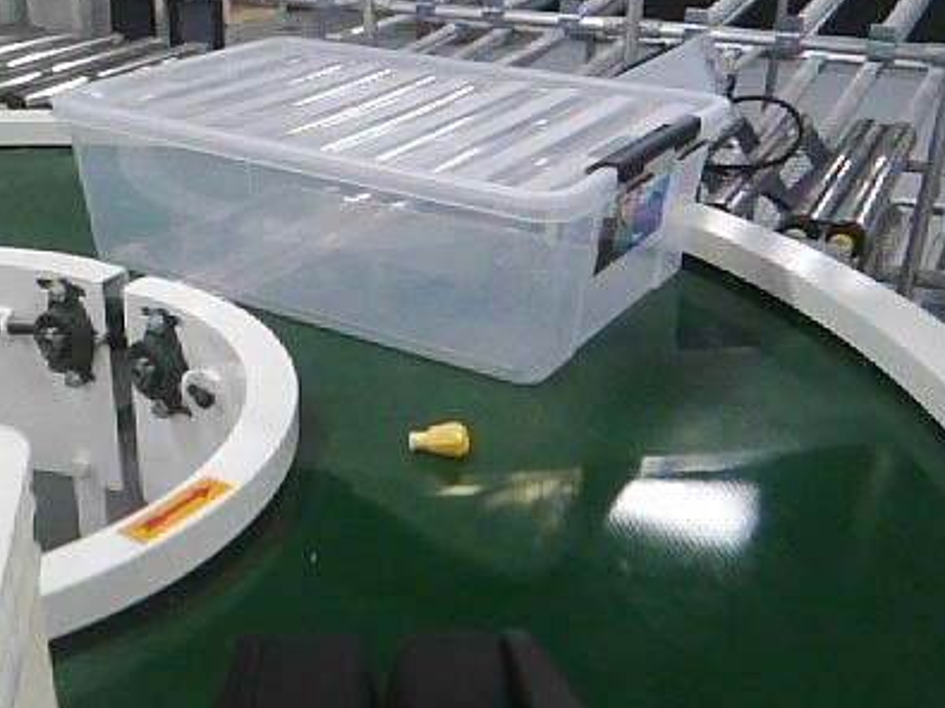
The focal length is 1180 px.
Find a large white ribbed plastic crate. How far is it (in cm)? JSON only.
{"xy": [422, 204], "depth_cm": 99.8}
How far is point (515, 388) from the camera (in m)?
0.998
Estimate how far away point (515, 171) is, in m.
1.004
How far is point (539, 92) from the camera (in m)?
1.268
